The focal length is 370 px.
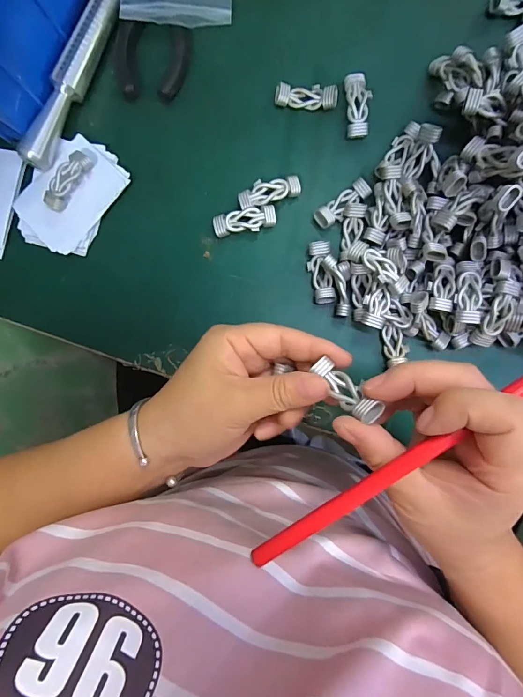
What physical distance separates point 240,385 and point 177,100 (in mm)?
235

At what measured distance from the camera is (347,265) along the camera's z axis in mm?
268

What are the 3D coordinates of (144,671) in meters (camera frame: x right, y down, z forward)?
(-0.043, 0.119, 0.139)

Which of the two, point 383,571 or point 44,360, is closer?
point 383,571

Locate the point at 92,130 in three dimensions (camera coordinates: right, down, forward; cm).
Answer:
(-13.1, -16.8, 28.9)

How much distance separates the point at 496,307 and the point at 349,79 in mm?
194

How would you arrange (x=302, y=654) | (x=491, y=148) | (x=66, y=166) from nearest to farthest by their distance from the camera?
(x=302, y=654)
(x=491, y=148)
(x=66, y=166)

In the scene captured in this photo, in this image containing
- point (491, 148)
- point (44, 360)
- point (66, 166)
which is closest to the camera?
point (491, 148)

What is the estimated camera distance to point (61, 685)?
121 mm

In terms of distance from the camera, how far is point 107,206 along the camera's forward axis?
286 mm

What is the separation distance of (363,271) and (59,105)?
0.253 metres

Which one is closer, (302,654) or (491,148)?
(302,654)

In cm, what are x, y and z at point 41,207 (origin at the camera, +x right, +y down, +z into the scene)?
(-17.0, -10.9, 28.9)

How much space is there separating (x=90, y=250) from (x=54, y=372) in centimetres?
89.6

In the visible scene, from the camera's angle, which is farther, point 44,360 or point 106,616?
point 44,360

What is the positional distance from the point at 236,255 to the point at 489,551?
0.240 metres

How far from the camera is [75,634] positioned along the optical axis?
0.440 ft

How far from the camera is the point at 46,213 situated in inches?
11.33

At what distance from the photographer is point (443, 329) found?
0.269 meters

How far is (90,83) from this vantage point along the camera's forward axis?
0.946 feet

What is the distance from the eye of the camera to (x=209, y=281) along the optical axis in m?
0.287

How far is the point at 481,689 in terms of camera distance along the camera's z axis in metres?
0.166

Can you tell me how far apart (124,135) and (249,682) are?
0.347 meters
